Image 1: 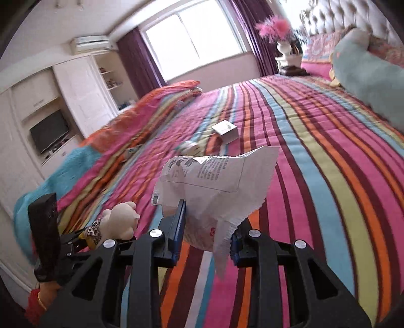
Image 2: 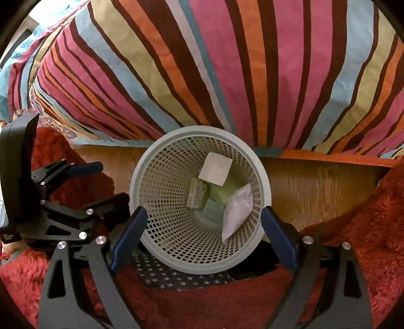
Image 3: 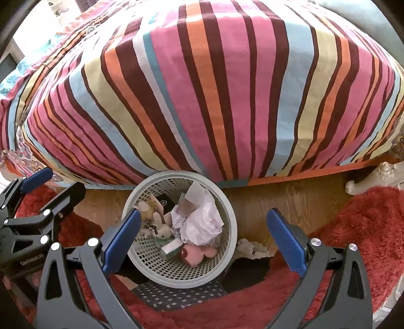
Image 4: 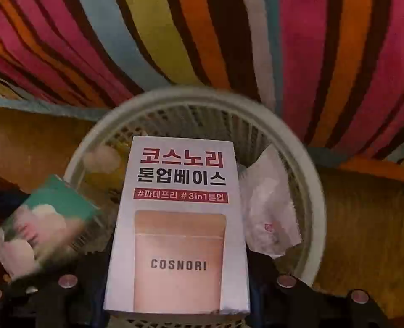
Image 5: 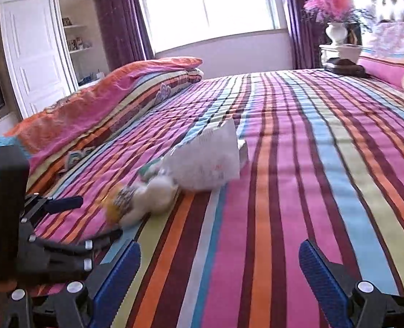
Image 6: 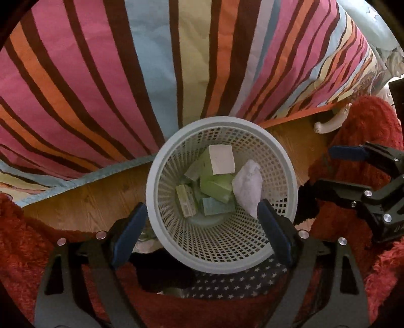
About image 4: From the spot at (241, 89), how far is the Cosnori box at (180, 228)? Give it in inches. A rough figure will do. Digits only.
5

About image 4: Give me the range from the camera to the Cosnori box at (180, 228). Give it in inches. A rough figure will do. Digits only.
4

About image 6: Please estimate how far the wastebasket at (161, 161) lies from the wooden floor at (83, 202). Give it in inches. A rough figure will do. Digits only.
14

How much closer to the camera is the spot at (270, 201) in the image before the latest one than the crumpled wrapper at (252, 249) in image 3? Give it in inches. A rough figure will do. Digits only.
5

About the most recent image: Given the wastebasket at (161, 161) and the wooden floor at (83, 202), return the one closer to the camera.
wastebasket

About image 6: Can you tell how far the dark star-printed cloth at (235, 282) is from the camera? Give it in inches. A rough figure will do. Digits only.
7

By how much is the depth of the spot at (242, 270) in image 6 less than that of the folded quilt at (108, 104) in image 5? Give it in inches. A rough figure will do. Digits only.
20

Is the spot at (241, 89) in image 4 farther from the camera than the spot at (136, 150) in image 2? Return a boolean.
False

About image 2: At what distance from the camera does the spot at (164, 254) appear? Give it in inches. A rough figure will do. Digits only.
9

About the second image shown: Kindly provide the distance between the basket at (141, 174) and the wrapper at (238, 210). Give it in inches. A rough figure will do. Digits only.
8

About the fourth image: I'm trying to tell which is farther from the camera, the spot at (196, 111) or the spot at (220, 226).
spot at (196, 111)

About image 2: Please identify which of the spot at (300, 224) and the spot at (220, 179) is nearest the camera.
spot at (220, 179)

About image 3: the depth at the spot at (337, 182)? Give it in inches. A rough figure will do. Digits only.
17

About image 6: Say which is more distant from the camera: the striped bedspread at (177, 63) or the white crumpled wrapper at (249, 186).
white crumpled wrapper

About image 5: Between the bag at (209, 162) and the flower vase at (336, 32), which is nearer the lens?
bag

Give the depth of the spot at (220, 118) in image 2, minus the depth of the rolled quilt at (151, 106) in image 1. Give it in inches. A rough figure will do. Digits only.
-23

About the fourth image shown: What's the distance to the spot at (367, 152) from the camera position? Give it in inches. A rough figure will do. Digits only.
8

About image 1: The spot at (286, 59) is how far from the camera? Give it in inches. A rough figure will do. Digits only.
45

